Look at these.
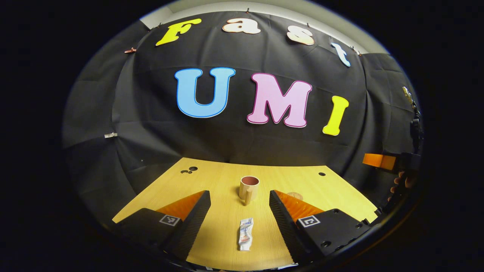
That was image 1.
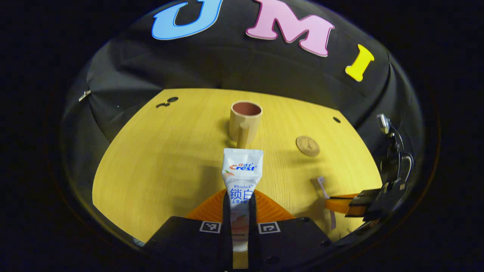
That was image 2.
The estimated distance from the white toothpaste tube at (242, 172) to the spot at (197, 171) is 16.1 centimeters.
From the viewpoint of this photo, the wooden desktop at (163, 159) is 25.8 centimeters away.
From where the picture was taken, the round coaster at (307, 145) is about 34.7 centimeters away.
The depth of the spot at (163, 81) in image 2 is 46.2 centimeters.
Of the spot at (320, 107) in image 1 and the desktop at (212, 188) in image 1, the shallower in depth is the desktop at (212, 188) in image 1.
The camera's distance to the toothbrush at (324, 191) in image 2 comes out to 23.4 centimeters.
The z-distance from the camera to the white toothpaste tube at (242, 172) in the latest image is 13.3 centimeters.
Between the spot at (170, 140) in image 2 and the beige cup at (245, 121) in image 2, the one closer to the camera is the beige cup at (245, 121) in image 2.
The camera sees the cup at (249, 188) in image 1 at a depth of 41.8 centimeters.
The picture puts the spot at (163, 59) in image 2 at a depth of 34.7 centimeters.
